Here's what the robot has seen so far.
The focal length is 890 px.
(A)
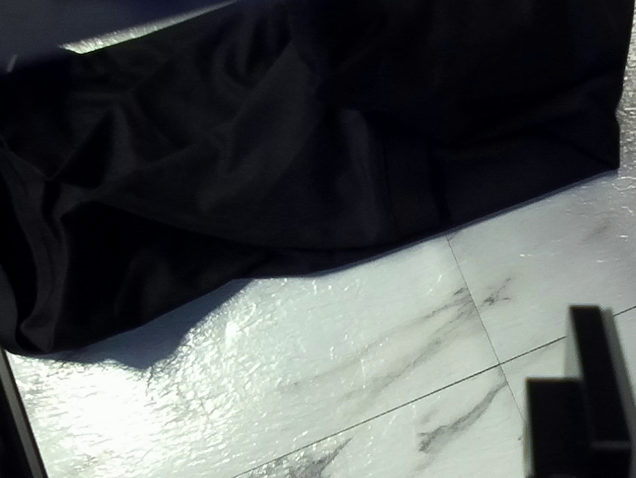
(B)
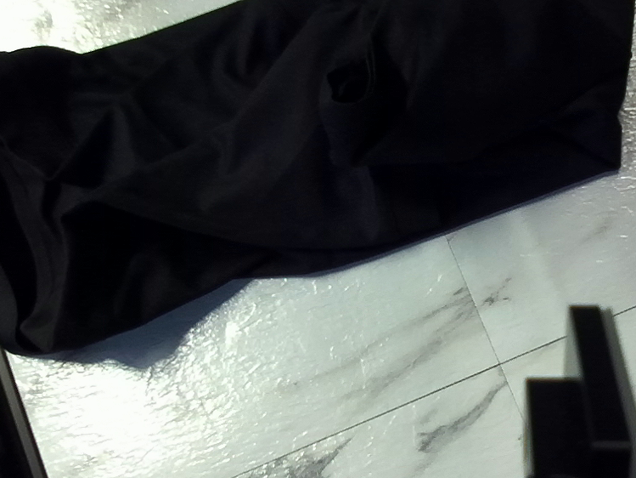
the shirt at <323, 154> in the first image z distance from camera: 589mm.
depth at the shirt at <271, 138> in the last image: 602mm.
